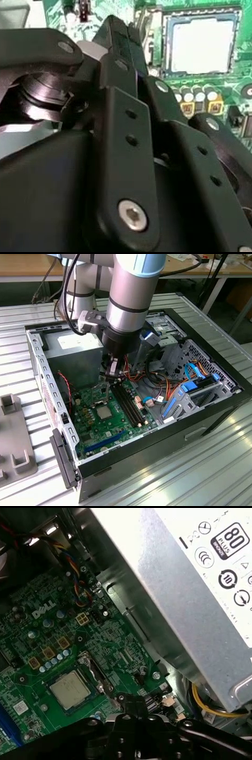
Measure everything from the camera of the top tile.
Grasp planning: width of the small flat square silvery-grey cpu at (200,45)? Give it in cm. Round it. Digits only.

4

